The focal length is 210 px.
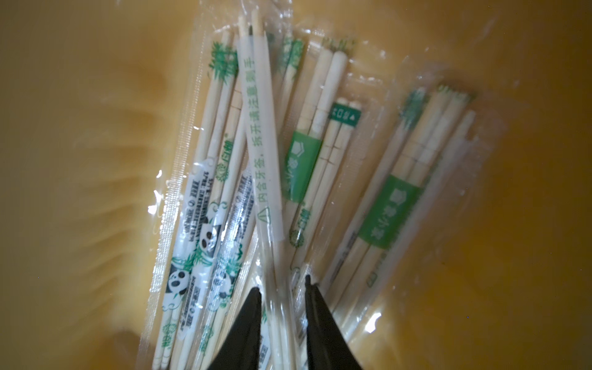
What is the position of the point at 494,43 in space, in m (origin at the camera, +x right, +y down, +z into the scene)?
(0.074, -0.046, 0.074)

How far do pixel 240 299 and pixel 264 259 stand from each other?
3.2 cm

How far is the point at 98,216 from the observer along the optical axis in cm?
9.2

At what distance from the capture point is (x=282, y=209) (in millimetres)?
94

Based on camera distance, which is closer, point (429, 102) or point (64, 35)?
point (64, 35)

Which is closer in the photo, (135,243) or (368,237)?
(368,237)

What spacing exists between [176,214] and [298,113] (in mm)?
77

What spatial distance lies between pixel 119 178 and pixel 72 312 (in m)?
0.070

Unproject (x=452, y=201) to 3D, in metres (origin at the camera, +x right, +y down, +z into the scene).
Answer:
(0.069, 0.007, 0.087)

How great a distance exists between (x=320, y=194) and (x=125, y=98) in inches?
3.37

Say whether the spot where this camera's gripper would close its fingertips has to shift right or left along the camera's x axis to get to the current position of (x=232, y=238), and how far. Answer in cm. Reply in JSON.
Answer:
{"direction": "left", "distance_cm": 2.8}

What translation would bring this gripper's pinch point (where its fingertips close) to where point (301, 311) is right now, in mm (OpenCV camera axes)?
(6, 10, 10)

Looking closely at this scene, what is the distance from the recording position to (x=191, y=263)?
0.112 metres

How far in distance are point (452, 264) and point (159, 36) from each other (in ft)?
0.487

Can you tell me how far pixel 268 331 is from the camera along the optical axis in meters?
0.106

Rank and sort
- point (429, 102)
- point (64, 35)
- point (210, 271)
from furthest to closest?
point (210, 271) → point (429, 102) → point (64, 35)

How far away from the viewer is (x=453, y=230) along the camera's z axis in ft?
0.294

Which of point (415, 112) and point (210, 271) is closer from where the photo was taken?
point (415, 112)

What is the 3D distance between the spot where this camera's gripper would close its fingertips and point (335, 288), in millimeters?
23

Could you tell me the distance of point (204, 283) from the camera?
11.1 cm

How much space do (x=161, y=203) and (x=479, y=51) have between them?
0.485ft

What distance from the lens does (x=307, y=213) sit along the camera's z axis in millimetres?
95

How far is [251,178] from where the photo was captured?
0.096m

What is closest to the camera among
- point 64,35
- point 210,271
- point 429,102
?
point 64,35

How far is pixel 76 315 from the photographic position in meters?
0.105

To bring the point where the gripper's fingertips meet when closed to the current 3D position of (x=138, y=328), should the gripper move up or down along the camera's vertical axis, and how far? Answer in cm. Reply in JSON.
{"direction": "down", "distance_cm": 3.4}

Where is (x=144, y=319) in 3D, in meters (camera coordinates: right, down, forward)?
(-0.087, 0.077, 0.126)
